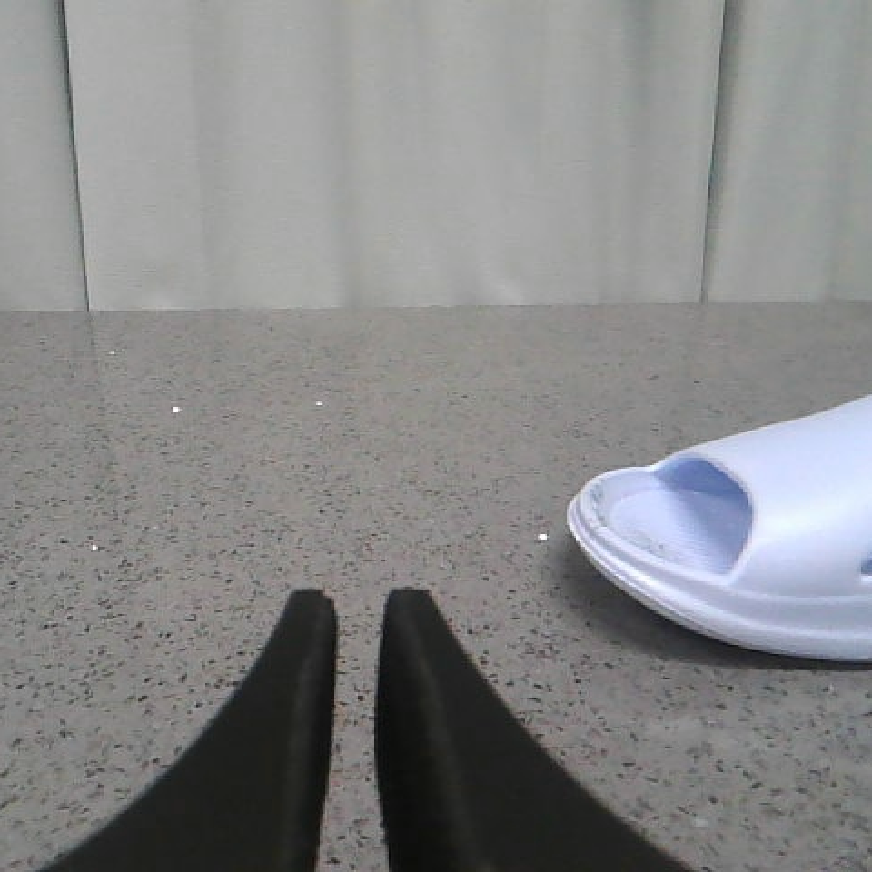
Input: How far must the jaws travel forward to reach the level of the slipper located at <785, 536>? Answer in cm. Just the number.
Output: 12.8
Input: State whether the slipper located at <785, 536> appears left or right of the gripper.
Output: right
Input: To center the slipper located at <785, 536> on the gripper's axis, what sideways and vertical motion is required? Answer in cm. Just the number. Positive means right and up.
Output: 12.3, -5.5
